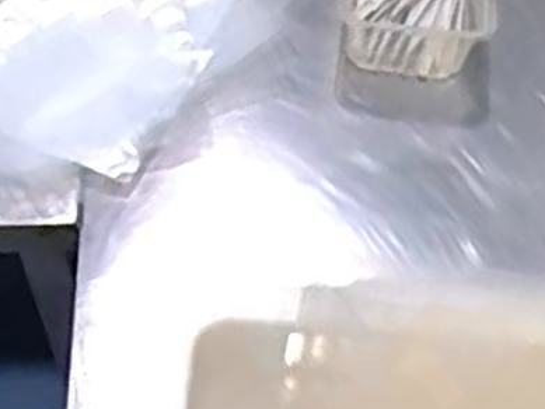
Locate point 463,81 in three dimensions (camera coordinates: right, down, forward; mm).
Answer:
(148, -96, 838)

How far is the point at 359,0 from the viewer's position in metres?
0.839

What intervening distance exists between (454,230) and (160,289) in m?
0.220

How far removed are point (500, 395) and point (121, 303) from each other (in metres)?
0.339

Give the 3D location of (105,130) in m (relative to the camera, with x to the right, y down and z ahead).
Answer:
(-0.126, -0.056, 0.778)

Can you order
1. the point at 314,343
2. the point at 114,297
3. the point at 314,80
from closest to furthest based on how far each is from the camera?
the point at 314,343, the point at 114,297, the point at 314,80

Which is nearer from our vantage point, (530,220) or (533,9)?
(530,220)

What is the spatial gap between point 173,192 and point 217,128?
0.213ft

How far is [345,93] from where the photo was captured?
2.705ft

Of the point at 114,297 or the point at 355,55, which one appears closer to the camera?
the point at 114,297

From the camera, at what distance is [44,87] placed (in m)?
0.785

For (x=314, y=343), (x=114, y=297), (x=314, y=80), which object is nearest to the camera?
(x=314, y=343)

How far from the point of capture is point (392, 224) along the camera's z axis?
779 mm

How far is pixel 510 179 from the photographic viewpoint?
804mm

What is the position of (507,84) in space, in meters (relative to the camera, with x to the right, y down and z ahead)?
(0.182, -0.094, 0.840)

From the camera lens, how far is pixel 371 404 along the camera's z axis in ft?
1.654

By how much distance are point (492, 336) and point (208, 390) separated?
0.450ft

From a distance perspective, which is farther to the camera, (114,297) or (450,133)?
(450,133)

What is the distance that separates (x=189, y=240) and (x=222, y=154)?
76 mm

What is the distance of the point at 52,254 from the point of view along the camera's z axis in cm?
77.1

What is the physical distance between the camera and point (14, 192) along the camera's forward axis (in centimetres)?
75.0

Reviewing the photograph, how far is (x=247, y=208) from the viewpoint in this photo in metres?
0.775

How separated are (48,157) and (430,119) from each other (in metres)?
0.297
